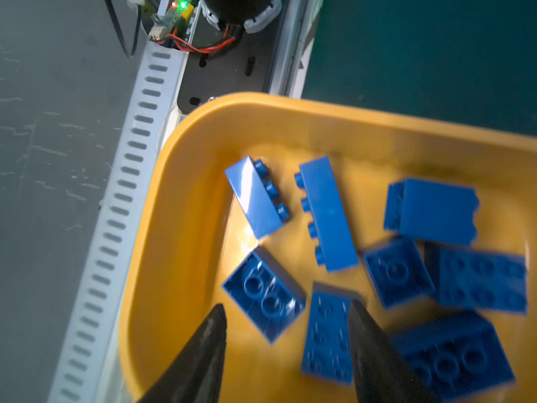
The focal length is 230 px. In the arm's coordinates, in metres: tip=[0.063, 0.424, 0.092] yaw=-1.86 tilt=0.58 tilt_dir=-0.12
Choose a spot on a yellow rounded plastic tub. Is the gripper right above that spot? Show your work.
Yellow rounded plastic tub: pixel (272, 104)
Spot straight below the gripper: (289, 273)
Gap right in the picture ≈ -0.005 m
Gap up in the picture ≈ 0.089 m
Picture right, in the arm's axes = (cos(yaw), sin(yaw)) = (cos(-1.86), sin(-1.86)) = (-0.285, -0.958)
Picture up, in the arm's axes = (-sin(yaw), cos(yaw)) = (0.958, -0.285)
Move = gap right × picture right + gap up × picture up = -0.005 × (-0.285, -0.958) + 0.089 × (0.958, -0.285) = (0.087, -0.021) m
Target = tip + move = (0.063, 0.424) + (0.087, -0.021) = (0.150, 0.403) m
Length of the move = √(0.087² + (-0.021)²) = 0.089 m
Lined up (within 0.02 m)? 0.089 ≥ 0.02, so no
